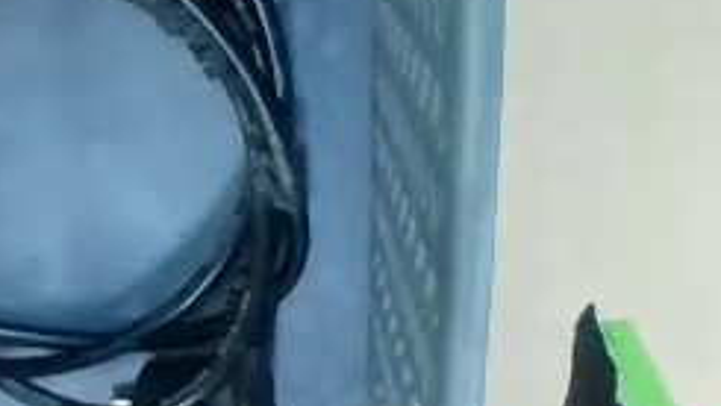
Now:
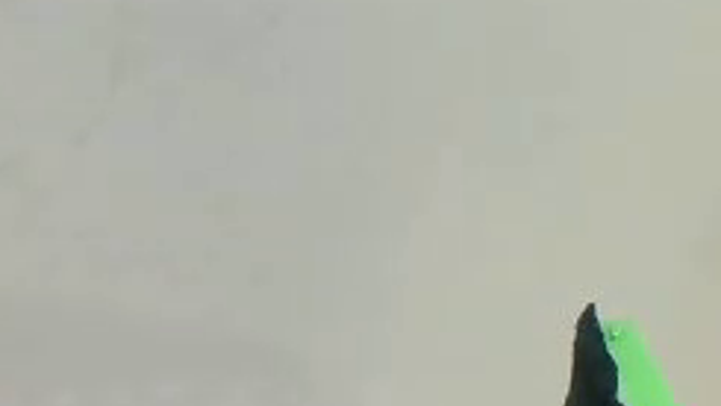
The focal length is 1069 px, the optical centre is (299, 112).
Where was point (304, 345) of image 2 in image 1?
out of view
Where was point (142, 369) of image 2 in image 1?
out of view
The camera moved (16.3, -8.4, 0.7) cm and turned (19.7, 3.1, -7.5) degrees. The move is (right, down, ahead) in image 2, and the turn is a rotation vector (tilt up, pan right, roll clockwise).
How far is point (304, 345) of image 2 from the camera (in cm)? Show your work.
Same point in image 1: out of view, so can't triangulate
Estimated depth ≈ 28.5 cm
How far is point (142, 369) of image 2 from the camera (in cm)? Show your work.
Same point in image 1: out of view, so can't triangulate
Estimated depth ≈ 28.4 cm
